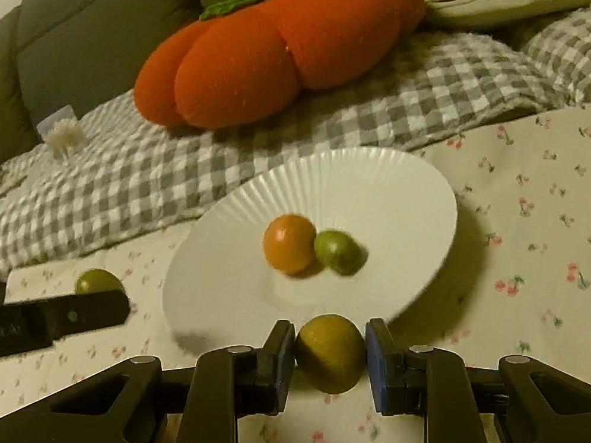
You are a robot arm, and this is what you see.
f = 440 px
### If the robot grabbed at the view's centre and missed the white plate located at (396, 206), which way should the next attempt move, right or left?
right

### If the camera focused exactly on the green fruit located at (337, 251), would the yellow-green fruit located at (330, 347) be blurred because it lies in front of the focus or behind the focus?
in front of the focus

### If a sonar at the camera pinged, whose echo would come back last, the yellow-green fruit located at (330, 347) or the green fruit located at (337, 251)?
the green fruit

